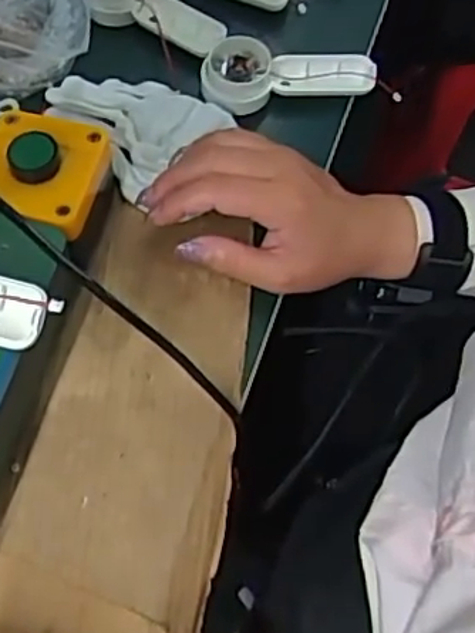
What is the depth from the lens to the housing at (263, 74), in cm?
52.8
